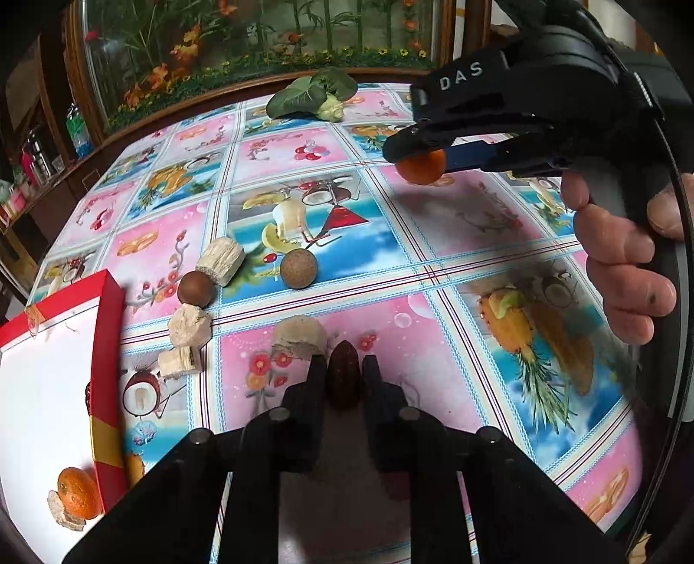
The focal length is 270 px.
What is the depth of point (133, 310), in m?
0.15
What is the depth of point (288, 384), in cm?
12.4
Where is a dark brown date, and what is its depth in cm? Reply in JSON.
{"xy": [344, 376], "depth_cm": 11.6}
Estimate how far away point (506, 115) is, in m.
0.07
